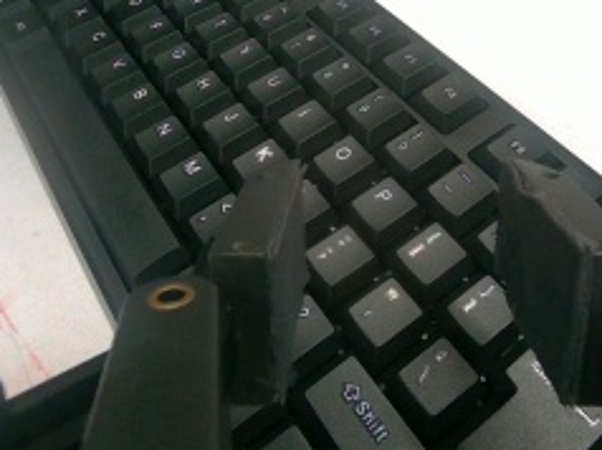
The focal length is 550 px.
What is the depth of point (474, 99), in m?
0.169
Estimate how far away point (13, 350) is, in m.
0.151
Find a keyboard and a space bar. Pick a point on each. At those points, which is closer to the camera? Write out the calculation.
Keyboard: pixel (198, 61), depth ≈ 18.7 cm
Space bar: pixel (147, 254), depth ≈ 14.6 cm
Compare the depths: 14.6 < 18.7
Closer to the camera: space bar
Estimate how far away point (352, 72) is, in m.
0.178
